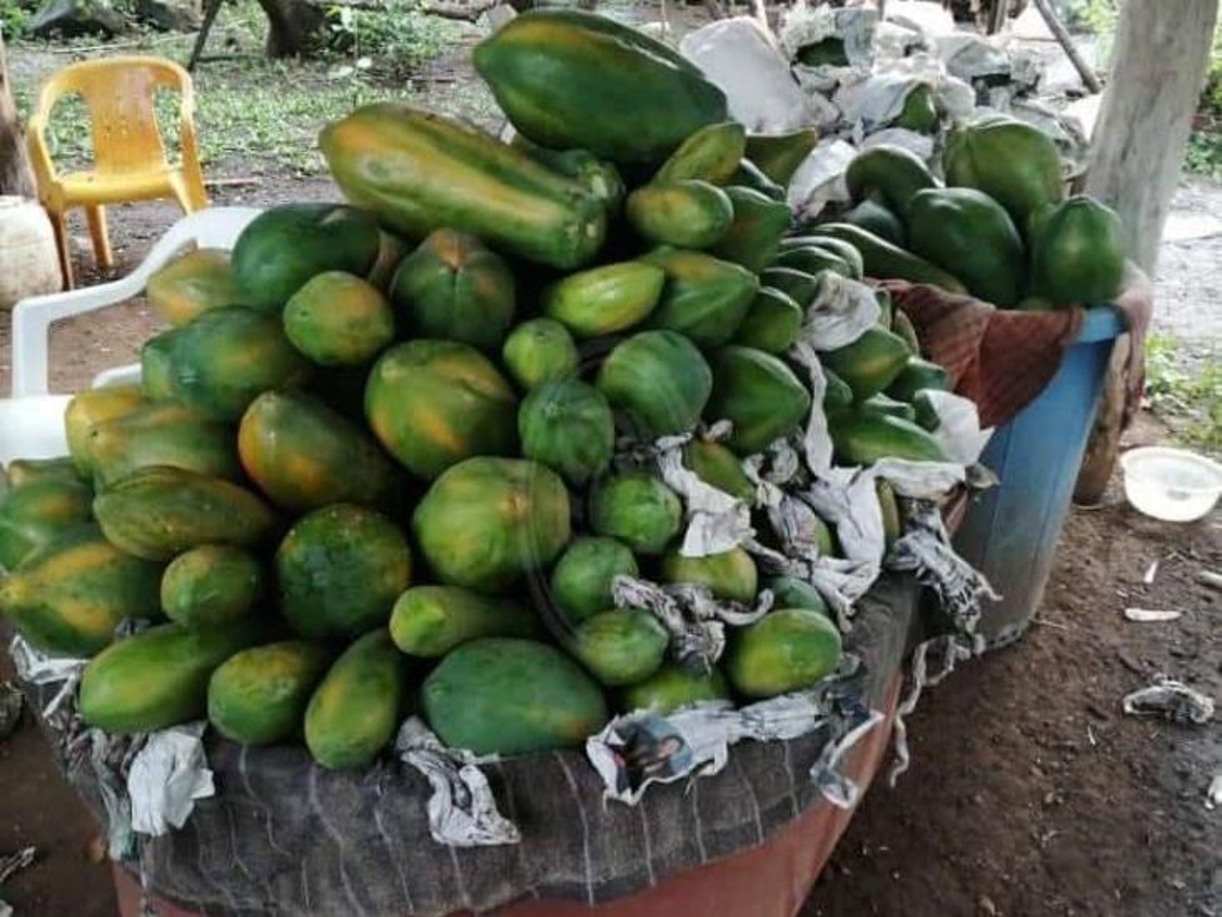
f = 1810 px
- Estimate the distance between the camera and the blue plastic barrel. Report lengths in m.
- 3.12 m
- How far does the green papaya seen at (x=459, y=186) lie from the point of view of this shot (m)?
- 2.11 m
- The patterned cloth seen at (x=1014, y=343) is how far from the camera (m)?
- 2.82 m
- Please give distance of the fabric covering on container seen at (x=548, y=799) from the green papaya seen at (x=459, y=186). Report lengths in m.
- 0.71 m
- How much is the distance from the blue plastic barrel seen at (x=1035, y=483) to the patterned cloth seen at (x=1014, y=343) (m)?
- 0.39 m
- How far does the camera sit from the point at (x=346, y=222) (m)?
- 2.09 m
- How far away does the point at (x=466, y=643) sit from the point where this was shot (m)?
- 1.93 m
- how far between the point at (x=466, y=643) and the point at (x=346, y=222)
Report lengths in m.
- 0.52 m
